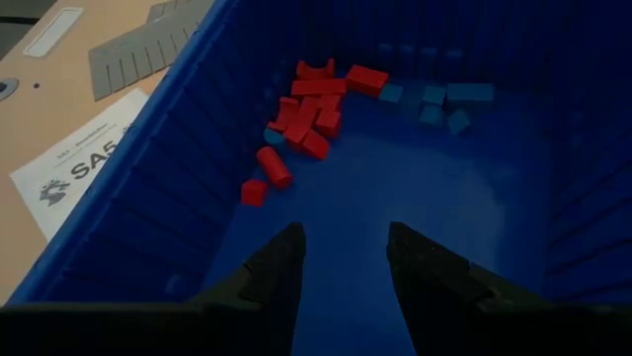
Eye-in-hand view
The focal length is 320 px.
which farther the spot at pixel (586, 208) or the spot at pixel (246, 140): The spot at pixel (246, 140).
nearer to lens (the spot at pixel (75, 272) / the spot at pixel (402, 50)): The spot at pixel (75, 272).
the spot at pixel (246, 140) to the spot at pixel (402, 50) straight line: 26 cm.
